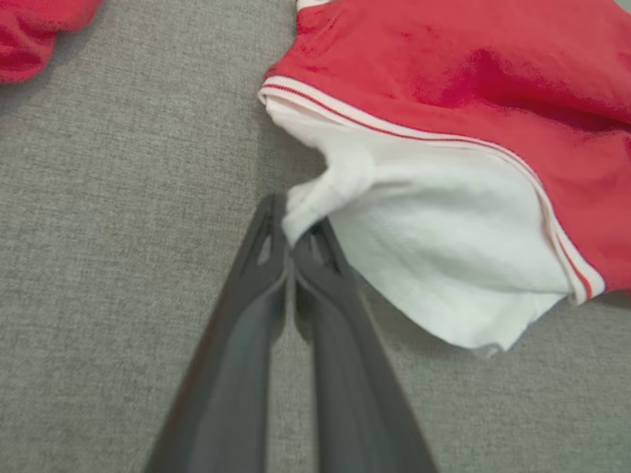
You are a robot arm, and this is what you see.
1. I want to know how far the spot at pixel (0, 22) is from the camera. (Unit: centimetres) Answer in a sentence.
The range from the camera to the spot at pixel (0, 22) is 12.2 centimetres.
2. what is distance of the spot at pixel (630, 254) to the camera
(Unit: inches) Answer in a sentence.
Measured from the camera, the spot at pixel (630, 254) is 9.3 inches away.
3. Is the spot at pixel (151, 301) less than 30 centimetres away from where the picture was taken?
Yes
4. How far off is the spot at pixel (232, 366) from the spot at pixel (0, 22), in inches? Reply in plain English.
Straight-line distance, the spot at pixel (0, 22) to the spot at pixel (232, 366): 5.2 inches.
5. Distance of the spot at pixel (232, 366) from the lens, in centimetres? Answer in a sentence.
Measured from the camera, the spot at pixel (232, 366) is 6.5 centimetres away.
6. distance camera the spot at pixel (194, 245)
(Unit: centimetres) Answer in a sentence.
From where the picture was taken, the spot at pixel (194, 245) is about 15.0 centimetres away.
